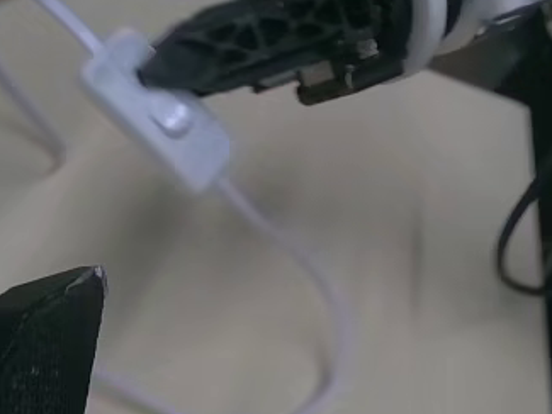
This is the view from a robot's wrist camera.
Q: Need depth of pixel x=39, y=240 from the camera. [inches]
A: 13.2 in
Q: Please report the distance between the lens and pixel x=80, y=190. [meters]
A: 0.370 m
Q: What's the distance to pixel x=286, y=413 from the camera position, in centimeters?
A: 29.2 cm
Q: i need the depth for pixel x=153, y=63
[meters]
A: 0.231 m
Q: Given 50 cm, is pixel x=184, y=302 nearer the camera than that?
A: yep
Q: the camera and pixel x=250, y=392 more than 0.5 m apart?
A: nope
